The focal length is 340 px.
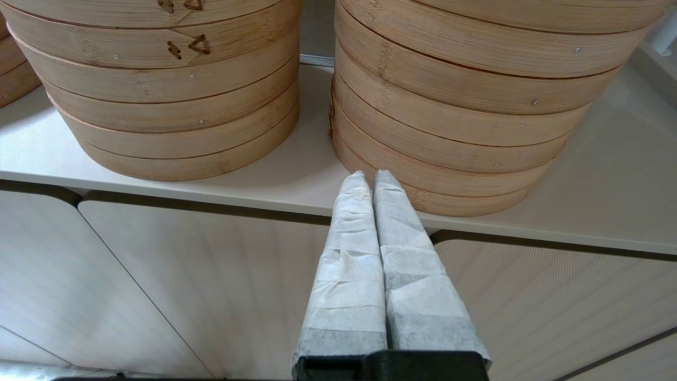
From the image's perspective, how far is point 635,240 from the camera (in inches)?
12.57

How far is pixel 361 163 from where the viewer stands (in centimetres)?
33.0

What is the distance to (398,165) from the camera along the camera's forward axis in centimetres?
29.6

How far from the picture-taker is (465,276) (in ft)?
1.250
